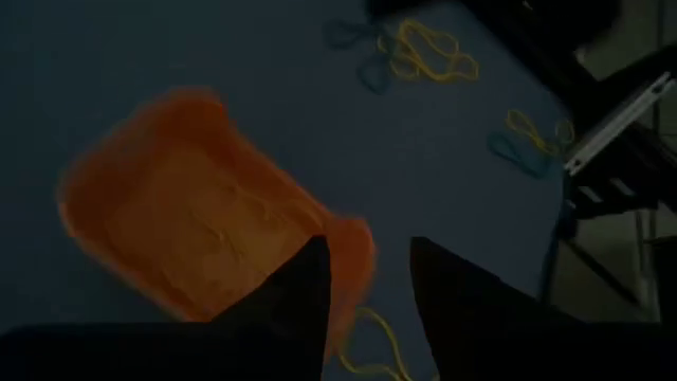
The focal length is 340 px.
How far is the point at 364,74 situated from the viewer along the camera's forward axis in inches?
13.14

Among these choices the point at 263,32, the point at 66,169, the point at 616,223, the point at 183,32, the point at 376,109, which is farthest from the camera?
the point at 616,223

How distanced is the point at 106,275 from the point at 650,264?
276.5 centimetres

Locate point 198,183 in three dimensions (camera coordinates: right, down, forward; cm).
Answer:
(-9.7, -0.7, 23.2)

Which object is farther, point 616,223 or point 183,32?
point 616,223

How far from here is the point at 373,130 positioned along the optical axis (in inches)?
12.58

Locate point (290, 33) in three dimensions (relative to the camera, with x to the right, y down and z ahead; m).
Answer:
(-0.046, -0.145, 0.309)

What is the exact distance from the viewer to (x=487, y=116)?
0.399 metres

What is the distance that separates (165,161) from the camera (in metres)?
0.226

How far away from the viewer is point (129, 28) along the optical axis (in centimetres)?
24.7

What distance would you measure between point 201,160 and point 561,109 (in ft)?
1.582

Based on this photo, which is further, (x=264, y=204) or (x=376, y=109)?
(x=376, y=109)

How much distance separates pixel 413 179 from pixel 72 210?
0.255 meters

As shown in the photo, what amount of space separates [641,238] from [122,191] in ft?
9.149

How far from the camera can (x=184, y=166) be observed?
0.231 meters

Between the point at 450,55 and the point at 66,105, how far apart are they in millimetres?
372

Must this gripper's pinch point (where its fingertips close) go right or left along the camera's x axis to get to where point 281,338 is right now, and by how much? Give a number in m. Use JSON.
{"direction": "left", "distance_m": 0.019}

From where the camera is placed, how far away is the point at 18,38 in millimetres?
215

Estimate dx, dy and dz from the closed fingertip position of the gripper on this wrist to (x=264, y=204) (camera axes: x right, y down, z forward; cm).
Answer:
(-6.3, -1.2, 12.7)

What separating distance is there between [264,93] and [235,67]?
31 millimetres

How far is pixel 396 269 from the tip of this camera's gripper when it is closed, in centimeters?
18.7

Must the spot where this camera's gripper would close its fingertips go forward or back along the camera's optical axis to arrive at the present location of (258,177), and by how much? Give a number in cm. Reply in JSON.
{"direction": "forward", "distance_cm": 11.9}

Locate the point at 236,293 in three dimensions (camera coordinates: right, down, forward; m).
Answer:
(-0.068, 0.065, 0.223)

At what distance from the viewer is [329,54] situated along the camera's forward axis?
1.055ft

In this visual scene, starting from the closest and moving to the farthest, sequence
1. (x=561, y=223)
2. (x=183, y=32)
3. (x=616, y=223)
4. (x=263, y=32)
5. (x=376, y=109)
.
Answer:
(x=183, y=32)
(x=263, y=32)
(x=376, y=109)
(x=561, y=223)
(x=616, y=223)

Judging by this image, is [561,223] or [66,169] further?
[561,223]

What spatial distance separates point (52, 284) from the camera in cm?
18.8
